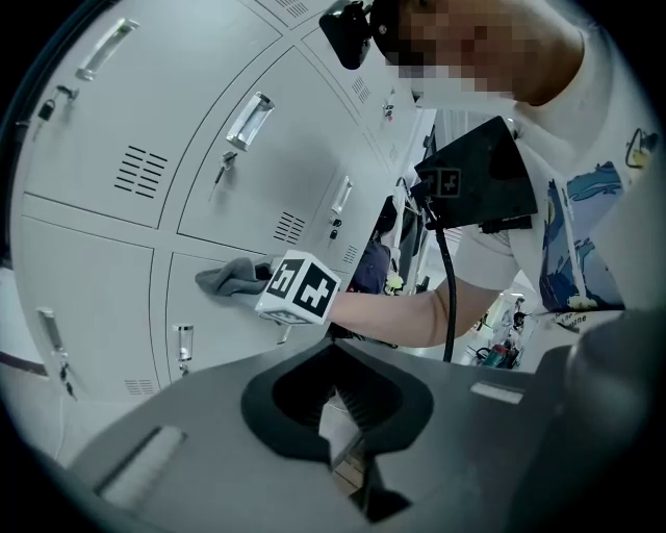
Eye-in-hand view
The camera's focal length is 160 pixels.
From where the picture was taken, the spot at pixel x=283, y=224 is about 0.324 metres away.
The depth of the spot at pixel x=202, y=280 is 0.227 metres.
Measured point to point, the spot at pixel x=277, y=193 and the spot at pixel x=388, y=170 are 0.479 metres apart.
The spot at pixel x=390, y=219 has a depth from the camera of 1.049 metres.
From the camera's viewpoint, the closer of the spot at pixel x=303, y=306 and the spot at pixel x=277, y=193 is the spot at pixel x=303, y=306.
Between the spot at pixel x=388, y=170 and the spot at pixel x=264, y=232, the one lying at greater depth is the spot at pixel x=388, y=170.
